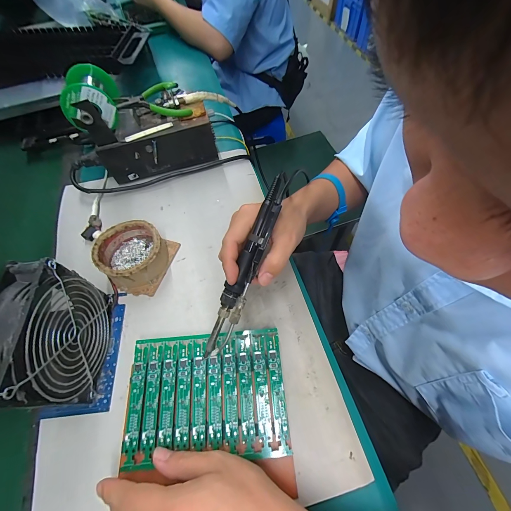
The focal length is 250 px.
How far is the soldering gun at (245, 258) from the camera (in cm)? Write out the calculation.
Edge pixels: (283, 173), (210, 355)
Real size ≈ 21.7 cm
Size in the image = √((283 - 210)² + (355 - 173)²) = 196 px
Depth = focal length · real size / size in the image = 250 · 21.7 / 196 = 27.7 cm
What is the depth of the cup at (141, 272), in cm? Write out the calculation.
Edge pixels: (95, 239), (164, 277)
Real size ≈ 10.7 cm
Size in the image = √((164 - 95)² + (277 - 239)²) = 79 px
Depth = focal length · real size / size in the image = 250 · 10.7 / 79 = 33.9 cm
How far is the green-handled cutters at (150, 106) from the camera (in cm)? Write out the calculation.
Edge pixels: (113, 100), (191, 109)
Real size ≈ 12.4 cm
Size in the image = √((191 - 113)² + (109 - 100)²) = 79 px
Depth = focal length · real size / size in the image = 250 · 12.4 / 79 = 39.2 cm
